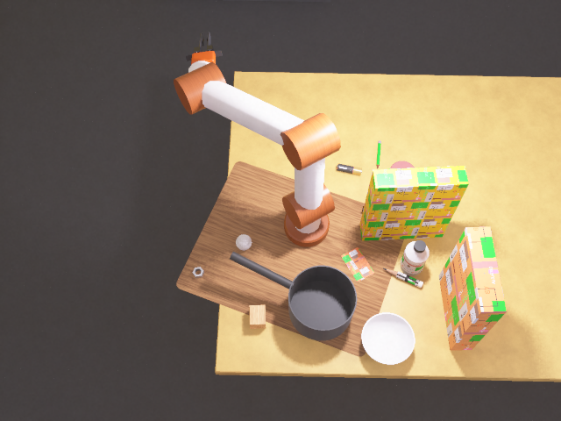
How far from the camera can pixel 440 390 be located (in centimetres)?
235.9

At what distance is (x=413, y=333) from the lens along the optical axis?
5.551ft

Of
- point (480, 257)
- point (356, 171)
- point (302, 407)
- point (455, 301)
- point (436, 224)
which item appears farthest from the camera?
point (302, 407)

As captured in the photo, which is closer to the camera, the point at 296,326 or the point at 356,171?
the point at 296,326

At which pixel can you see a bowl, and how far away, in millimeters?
(387, 338), 1727 millimeters

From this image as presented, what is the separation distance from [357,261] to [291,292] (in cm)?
21.6

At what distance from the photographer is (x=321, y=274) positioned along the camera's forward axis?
1.765 meters

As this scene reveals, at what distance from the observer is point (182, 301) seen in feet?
8.219

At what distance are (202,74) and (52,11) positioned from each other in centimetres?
186.7

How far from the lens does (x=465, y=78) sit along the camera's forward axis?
6.929ft

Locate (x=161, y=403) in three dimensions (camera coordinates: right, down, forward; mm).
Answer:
(-407, 660, 2336)

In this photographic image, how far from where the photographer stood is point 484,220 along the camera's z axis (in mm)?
1886

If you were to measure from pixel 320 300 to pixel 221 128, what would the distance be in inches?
50.29

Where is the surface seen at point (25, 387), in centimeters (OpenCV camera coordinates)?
(-88.2, 61.2, 235.9)

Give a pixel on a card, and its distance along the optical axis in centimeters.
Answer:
[358, 264], 182.3 centimeters

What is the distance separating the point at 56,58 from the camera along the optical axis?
9.924ft

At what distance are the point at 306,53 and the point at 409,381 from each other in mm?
1496

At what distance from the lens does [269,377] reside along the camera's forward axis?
2378mm
